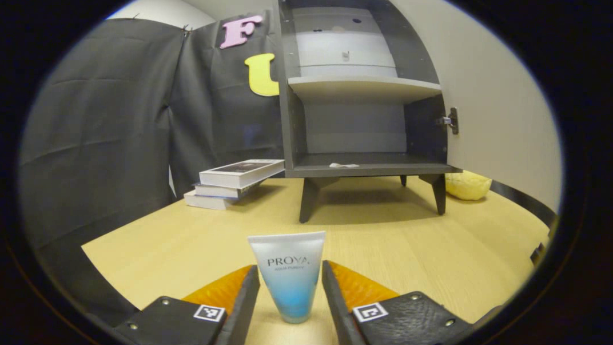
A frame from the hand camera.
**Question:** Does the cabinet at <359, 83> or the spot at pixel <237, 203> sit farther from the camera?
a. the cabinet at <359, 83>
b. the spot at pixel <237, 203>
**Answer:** b. the spot at pixel <237, 203>

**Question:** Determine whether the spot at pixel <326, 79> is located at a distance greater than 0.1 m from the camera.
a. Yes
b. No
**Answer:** a. Yes

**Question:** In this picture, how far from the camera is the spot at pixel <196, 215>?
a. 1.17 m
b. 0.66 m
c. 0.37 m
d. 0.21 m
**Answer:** d. 0.21 m

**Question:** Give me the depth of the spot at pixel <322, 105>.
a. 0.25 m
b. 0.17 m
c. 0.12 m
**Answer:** a. 0.25 m

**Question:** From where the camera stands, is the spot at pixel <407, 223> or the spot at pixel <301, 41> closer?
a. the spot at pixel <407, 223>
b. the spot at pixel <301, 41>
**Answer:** a. the spot at pixel <407, 223>

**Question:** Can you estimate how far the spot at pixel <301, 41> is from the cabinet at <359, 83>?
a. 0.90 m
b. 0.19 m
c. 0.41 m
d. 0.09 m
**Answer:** b. 0.19 m

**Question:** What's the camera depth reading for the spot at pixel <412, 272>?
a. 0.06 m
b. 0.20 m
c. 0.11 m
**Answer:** c. 0.11 m

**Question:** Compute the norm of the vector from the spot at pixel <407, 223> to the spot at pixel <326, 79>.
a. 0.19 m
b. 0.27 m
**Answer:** a. 0.19 m

